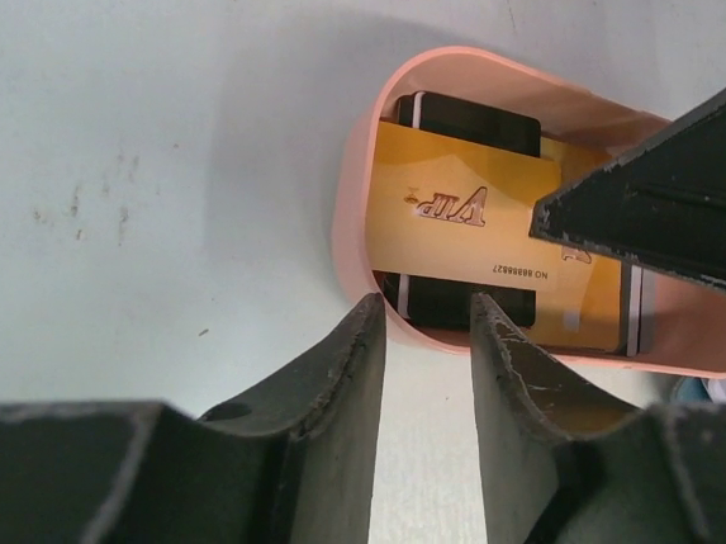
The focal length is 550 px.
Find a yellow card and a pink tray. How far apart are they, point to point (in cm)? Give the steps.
Yellow card: pixel (458, 189), depth ~ 20.6 cm
Pink tray: pixel (711, 329), depth ~ 24.1 cm
Offset across the image ~ 12.8 cm
Depth offset = 24.1 - 20.6 = 3.5 cm
Total distance = sqrt(offset across the image**2 + depth offset**2) = sqrt(12.8**2 + 3.5**2) = 13.3 cm
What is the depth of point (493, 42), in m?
0.24
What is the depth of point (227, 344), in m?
0.18
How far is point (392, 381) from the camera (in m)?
0.20
